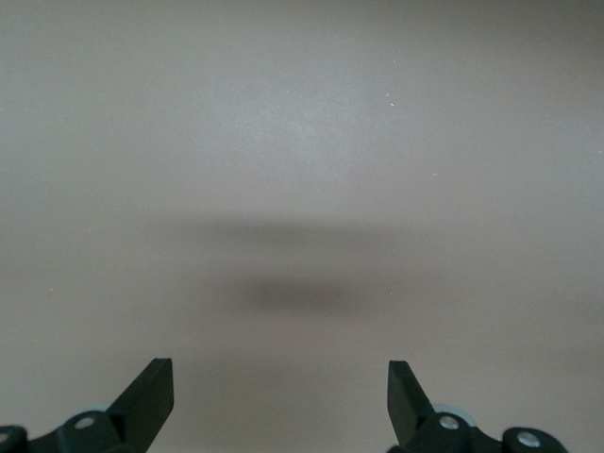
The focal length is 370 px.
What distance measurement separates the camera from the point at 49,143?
43.6cm

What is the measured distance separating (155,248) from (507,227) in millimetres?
442

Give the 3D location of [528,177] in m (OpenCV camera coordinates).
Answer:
(0.276, -0.066, 0.448)

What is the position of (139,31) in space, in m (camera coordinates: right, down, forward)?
(-0.190, -0.230, 0.418)

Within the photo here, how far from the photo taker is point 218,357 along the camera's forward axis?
1.576 feet

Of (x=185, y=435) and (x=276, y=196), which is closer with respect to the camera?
(x=276, y=196)

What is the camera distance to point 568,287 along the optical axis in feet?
1.546

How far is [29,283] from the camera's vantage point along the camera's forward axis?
462 mm

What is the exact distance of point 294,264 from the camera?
0.463m

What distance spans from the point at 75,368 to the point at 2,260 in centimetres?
17.9

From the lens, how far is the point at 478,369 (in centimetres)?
48.7

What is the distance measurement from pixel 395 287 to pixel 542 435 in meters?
0.386

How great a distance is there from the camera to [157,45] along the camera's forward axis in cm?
42.1

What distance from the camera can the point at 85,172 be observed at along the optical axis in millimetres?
441

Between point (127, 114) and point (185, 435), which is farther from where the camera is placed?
point (185, 435)

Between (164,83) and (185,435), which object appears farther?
(185,435)

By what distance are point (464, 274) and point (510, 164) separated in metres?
0.146

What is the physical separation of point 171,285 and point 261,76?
27.9 centimetres

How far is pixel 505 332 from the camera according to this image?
1.573ft

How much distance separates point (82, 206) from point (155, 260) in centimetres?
10.9

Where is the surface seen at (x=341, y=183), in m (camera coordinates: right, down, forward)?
(0.045, -0.059, 0.449)
